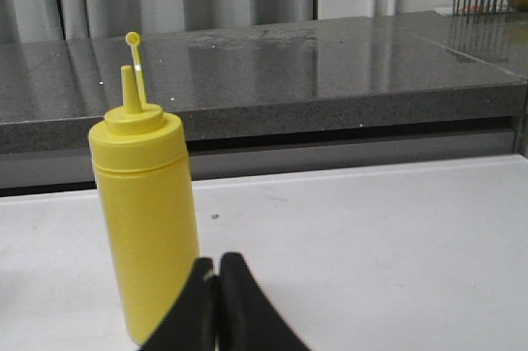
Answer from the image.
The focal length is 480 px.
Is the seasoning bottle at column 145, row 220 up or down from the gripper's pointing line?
Down.

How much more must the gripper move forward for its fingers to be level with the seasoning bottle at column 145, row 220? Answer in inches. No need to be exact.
7 in.

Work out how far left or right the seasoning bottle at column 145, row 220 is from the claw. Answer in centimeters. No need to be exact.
Left: 5 cm.

